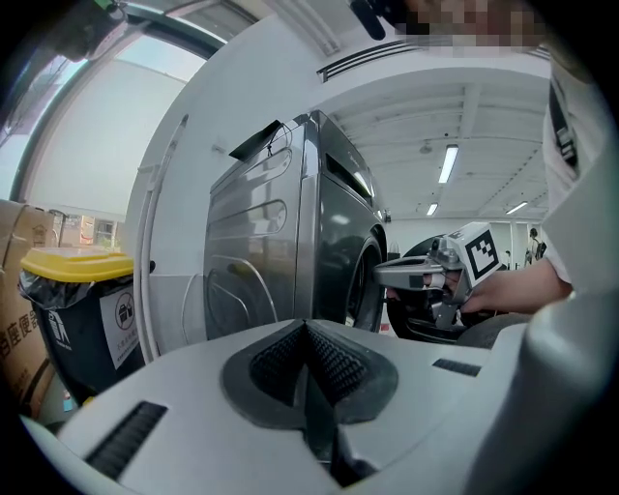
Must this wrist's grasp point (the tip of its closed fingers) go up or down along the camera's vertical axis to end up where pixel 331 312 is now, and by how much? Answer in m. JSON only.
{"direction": "down", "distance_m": 0.039}

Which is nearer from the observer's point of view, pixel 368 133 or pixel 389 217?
pixel 389 217

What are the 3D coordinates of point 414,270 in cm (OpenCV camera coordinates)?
(15.0, 3.1, 18.0)

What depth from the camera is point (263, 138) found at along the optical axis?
25.9 cm

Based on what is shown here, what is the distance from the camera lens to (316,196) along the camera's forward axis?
6.71 inches

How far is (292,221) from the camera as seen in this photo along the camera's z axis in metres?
0.190

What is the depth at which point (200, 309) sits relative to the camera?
0.456 meters

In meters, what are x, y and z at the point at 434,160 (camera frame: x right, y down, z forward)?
(2.460, -1.718, 2.071)

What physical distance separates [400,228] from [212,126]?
584.1 centimetres

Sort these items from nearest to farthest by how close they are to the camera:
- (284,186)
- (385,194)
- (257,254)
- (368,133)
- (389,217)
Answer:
(284,186) < (257,254) < (389,217) < (368,133) < (385,194)

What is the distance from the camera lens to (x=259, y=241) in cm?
23.2

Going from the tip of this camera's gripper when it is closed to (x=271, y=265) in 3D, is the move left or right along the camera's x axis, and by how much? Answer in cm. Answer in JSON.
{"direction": "left", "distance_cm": 6.3}

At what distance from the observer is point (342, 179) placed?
8.88 inches

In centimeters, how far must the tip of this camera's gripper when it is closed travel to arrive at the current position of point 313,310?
6.1

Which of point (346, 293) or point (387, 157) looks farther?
point (387, 157)

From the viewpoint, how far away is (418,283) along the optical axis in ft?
0.580

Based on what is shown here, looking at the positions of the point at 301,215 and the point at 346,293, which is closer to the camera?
the point at 301,215

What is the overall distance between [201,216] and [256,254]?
64.8 cm

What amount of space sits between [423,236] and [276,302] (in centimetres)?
585.2

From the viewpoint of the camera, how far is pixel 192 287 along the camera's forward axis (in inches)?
17.48

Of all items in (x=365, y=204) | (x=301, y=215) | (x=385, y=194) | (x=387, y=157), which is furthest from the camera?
(x=385, y=194)

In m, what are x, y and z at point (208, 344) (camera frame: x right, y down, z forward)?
(-0.056, 0.054, 0.063)

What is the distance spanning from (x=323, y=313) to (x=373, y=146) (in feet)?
9.871

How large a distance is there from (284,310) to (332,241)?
11.4cm

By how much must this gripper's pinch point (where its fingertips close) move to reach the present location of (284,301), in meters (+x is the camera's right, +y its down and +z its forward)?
(-0.040, 0.018, 0.080)

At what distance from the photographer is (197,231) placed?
63.6 cm

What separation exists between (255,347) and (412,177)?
13.310 ft
